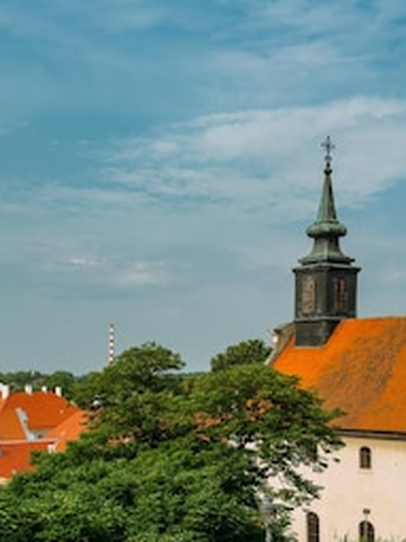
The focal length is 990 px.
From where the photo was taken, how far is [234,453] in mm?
26907

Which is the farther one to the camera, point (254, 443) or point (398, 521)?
point (398, 521)

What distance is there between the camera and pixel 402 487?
37.4 m

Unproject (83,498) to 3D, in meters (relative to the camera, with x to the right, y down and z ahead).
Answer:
(-2.26, 4.32, 18.46)

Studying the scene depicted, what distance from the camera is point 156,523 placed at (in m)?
17.5

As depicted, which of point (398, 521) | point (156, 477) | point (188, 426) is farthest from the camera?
point (398, 521)

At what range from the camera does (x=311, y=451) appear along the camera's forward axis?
2881cm

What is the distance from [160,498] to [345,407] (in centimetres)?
2284

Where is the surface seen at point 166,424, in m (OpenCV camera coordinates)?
(-1.08, 4.57, 29.29)

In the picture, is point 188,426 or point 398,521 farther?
point 398,521

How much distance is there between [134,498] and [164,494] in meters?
0.81

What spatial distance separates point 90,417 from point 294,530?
11704mm

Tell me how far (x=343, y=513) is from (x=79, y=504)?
26088 millimetres

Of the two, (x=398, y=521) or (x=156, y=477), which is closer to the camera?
(x=156, y=477)

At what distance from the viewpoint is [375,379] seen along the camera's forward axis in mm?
40577

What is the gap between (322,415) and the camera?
29.7m

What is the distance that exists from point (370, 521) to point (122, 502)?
20.9 meters

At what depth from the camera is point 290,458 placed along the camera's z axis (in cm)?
2846

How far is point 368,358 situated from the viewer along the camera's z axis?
4185 cm

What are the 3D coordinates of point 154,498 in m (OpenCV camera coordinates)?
(-0.92, 4.30, 18.40)

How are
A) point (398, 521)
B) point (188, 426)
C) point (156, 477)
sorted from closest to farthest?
point (156, 477), point (188, 426), point (398, 521)

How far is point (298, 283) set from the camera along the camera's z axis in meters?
46.0

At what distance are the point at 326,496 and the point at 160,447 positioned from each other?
13663 millimetres
